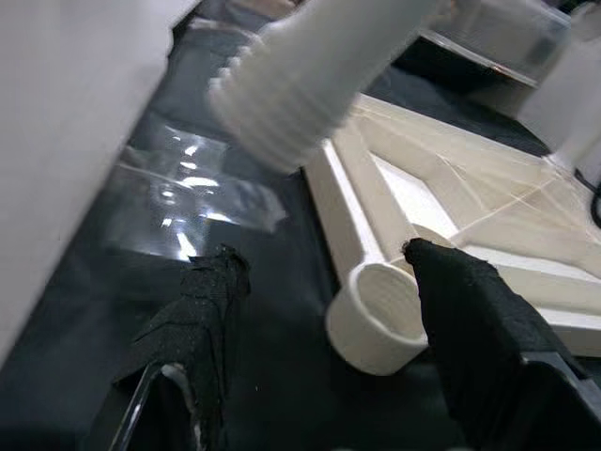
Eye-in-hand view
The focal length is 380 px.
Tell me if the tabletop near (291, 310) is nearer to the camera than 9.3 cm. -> Nope
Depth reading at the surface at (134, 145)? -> 25.8 cm
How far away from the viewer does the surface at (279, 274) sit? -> 22.2 cm
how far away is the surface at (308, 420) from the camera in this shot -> 16.3 cm
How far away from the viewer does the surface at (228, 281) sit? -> 8.4 cm
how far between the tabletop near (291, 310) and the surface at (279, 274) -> 2.5 cm
